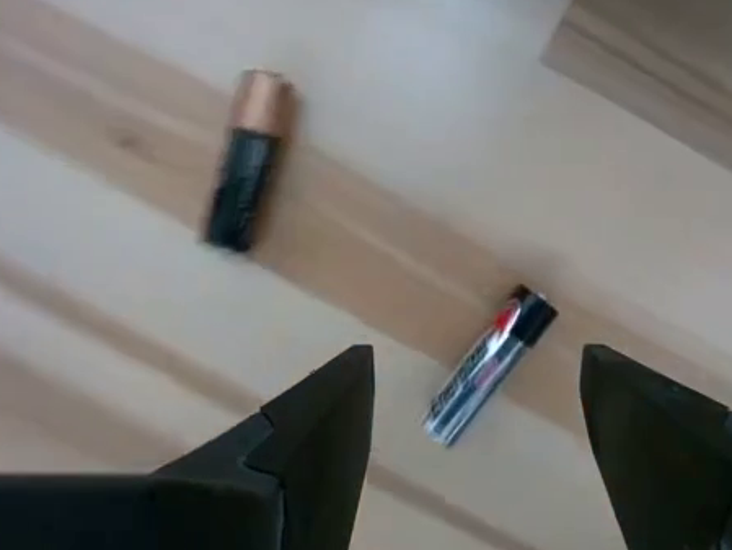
Operator: Point (152, 275) is how far from the camera, in centimetres? Reply in plain English.
Robot: Looks like 16.4 cm.
Operator: How far into the scene is the silver battery at (488, 369), counting from the camera, in centimetres? Reply in plain English.
Robot: It's 13.9 cm away.
Operator: Out of point (576, 35) and point (357, 354), which is closer in? Reply in plain English.
Robot: The nearer one is point (357, 354).
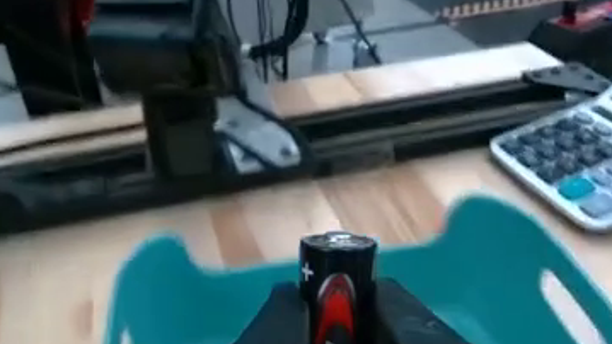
Operator: Point (234, 86) is how far from the camera, in centimetres? Reply in plain English.
Robot: Looks like 39.4 cm.
Operator: How far into the scene is point (392, 29), counting from the camera, in centimetres? Reply in plain English.
Robot: It's 285.0 cm away.
Operator: Out of point (367, 109) and point (200, 166), which is closer in? Reply in plain English.
Robot: The nearer one is point (200, 166).
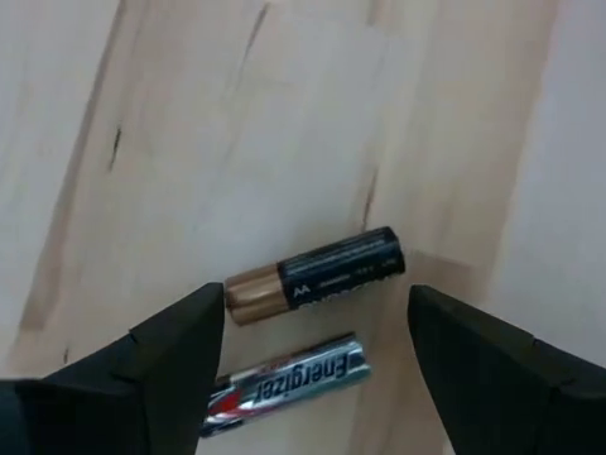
Operator: The dark battery at (314, 273) is how far from the camera, in centimetres? Reply in plain English.
Robot: Looks like 11.1 cm.
Operator: How far into the scene is the silver battery at (287, 382), counting from the camera, in centimetres? Reply in plain English.
Robot: It's 11.3 cm away.
